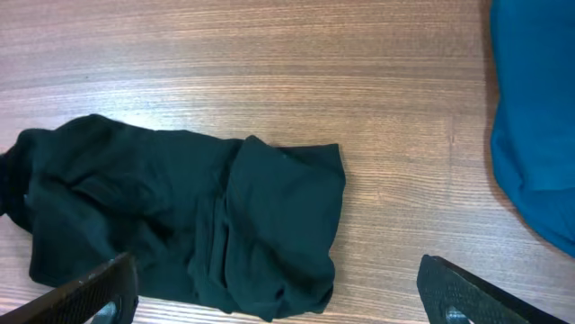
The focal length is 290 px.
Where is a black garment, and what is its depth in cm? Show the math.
Pixel: (220, 207)
Endpoints: (157, 297), (177, 132)
Apparent size = √((177 − 157)² + (297 − 132)²) = 166 px
Actual size ≈ 19.2 cm
Depth = focal length × actual size ÷ apparent size = 290 × 19.2 ÷ 166 = 33.5 cm
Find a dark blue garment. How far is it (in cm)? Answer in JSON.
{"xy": [532, 22], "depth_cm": 31.0}
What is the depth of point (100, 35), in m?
0.398
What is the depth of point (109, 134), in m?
0.357
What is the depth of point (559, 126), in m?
0.287
